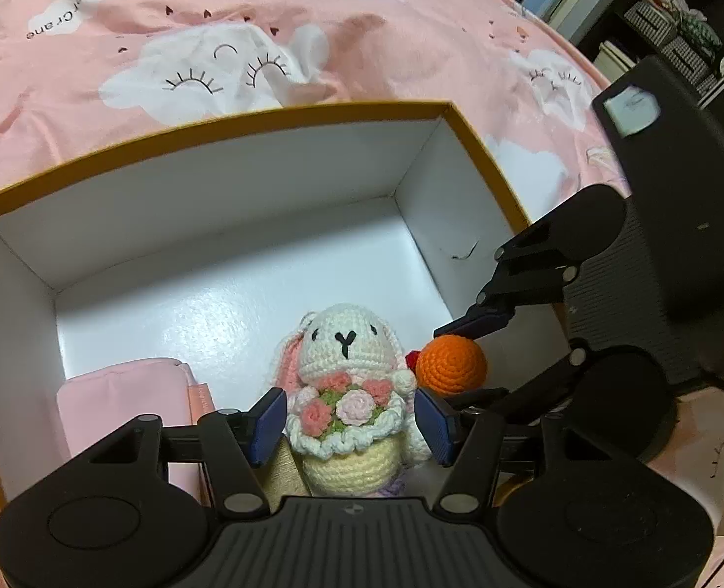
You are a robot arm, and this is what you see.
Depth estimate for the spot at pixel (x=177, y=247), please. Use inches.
9.6 inches
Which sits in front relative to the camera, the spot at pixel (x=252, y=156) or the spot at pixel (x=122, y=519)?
the spot at pixel (x=122, y=519)
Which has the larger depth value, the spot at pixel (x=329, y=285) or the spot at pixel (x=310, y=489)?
the spot at pixel (x=329, y=285)
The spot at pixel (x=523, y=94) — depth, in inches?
16.0 inches
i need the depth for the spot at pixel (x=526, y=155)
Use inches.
12.3 inches
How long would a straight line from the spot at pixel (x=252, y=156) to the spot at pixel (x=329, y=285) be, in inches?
4.4 inches
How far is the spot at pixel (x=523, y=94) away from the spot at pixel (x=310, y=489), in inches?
19.7 inches
